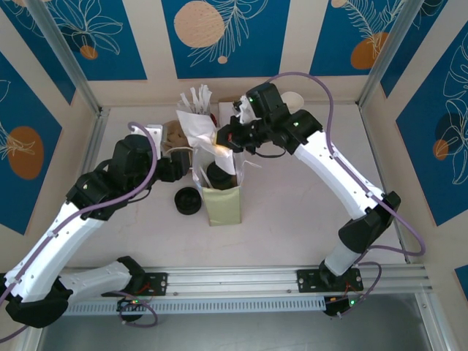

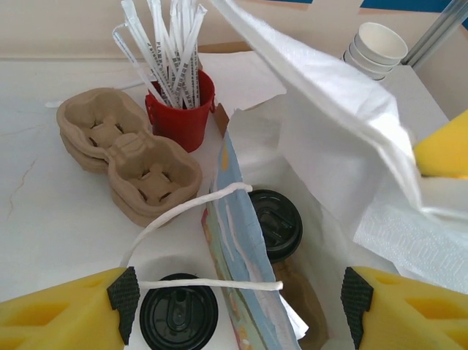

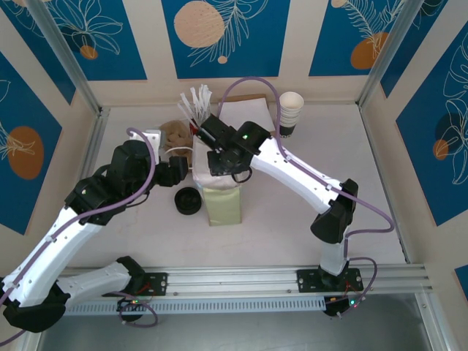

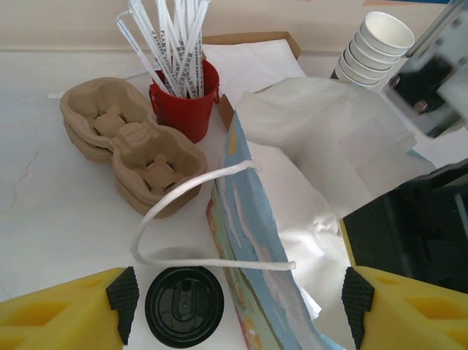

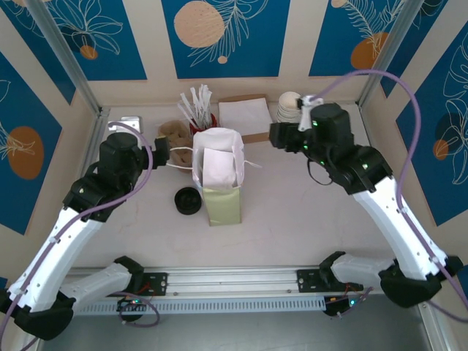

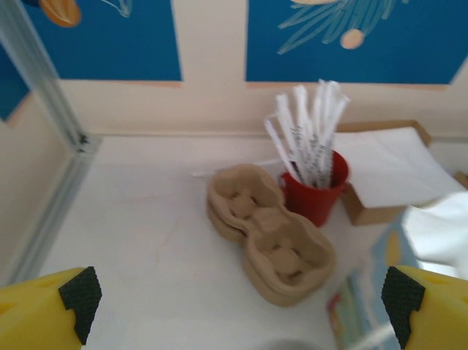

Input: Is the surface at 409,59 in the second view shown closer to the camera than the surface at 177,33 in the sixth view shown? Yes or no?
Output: No.
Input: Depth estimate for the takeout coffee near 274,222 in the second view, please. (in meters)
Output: 0.336 m.
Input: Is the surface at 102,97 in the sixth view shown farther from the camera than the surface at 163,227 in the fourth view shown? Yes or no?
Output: Yes.
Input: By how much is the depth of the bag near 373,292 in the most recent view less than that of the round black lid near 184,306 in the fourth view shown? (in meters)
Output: 0.083 m.
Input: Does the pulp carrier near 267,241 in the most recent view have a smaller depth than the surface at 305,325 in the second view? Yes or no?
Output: No.
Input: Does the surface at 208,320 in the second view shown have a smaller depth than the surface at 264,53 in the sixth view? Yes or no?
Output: Yes.
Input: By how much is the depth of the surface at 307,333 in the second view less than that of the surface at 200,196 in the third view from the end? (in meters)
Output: 0.090 m.
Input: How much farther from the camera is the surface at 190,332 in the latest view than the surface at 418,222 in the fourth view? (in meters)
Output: 0.253 m.
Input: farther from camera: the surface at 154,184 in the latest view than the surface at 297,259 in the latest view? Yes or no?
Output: Yes.
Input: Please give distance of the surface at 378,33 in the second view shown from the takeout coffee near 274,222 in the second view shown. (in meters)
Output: 0.379 m.
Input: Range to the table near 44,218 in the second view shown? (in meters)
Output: 0.401 m.
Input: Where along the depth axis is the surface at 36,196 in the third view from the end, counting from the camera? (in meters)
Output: 0.404 m.
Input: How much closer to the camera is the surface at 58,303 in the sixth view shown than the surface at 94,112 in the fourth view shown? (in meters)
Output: 0.336 m.
